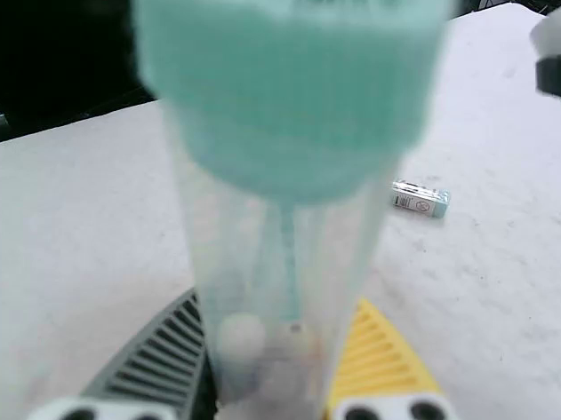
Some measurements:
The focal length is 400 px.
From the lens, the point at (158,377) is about 10 cm away.
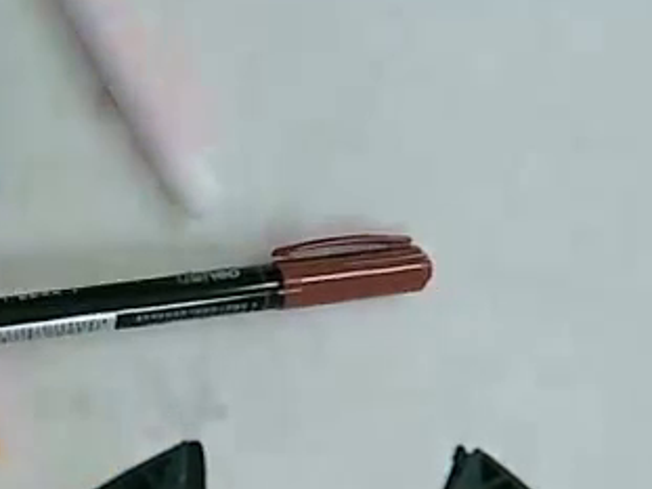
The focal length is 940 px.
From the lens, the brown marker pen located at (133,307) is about 21 cm away.
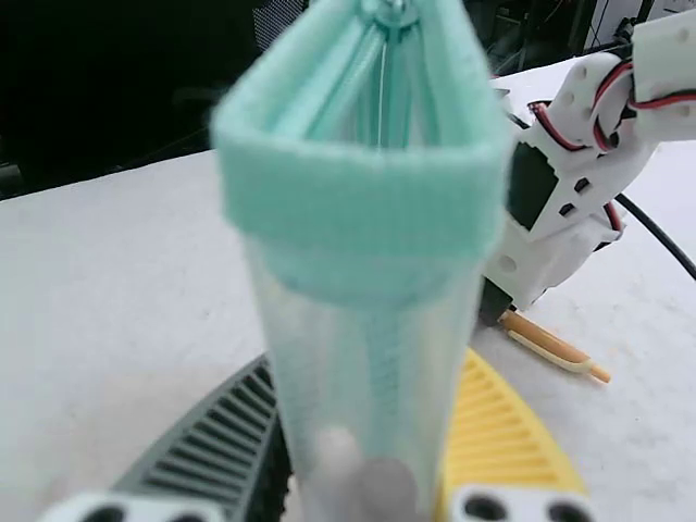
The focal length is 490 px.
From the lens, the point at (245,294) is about 33 cm away.
